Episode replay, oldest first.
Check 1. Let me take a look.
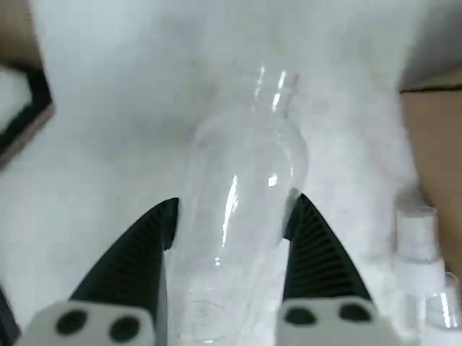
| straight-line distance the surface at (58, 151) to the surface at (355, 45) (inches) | 6 |
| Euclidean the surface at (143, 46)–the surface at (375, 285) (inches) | 7 |
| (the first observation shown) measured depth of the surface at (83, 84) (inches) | 6 |
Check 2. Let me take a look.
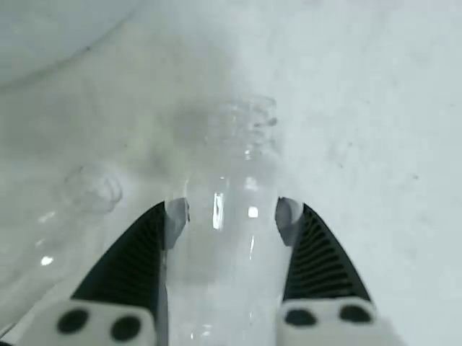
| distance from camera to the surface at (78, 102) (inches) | 5 |
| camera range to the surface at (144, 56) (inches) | 5 |
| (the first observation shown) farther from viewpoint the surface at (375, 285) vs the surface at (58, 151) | surface at (375, 285) |
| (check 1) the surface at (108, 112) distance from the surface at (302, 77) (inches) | 4 |
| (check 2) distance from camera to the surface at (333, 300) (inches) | 3 |
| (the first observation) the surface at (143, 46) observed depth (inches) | 6 |
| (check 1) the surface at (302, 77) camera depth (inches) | 6 |
